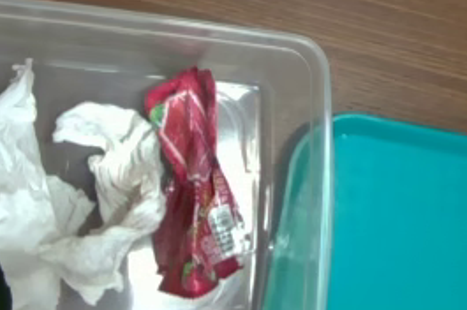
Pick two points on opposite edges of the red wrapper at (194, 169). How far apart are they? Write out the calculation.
Physical size ≈ 13.3 cm
Opposite edges: (188, 71), (202, 295)
Size in the image = sqrt((202 - 188)^2 + (295 - 71)^2) = 224 px
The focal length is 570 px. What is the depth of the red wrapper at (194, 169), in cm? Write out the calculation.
Depth = focal length * physical size / size in the image = 570 * 13.3 / 224 = 33.8 cm
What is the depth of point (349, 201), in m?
0.415
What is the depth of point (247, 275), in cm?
38.4
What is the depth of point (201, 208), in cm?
34.8
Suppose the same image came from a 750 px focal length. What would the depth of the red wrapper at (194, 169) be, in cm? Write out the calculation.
Depth = focal length * physical size / size in the image = 750 * 13.3 / 224 = 44.5 cm
